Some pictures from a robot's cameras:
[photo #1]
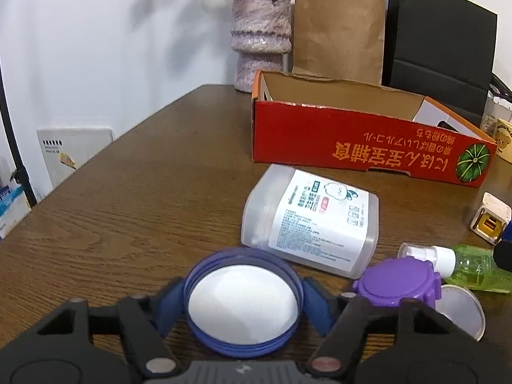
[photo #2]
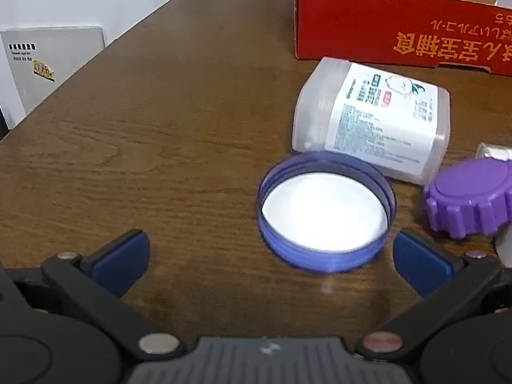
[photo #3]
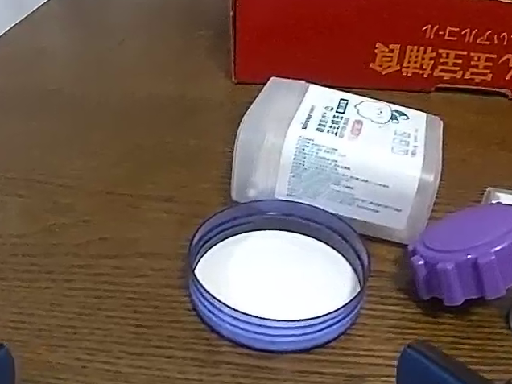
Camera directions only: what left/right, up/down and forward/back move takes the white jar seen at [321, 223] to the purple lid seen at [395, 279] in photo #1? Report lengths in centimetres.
3.9 centimetres to the right, 3.1 centimetres down, 2.1 centimetres back
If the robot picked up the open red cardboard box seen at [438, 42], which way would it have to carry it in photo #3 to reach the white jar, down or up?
down
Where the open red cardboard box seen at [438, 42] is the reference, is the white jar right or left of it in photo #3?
left
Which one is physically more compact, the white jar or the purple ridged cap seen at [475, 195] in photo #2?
the purple ridged cap
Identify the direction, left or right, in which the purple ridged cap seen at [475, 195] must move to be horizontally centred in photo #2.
left
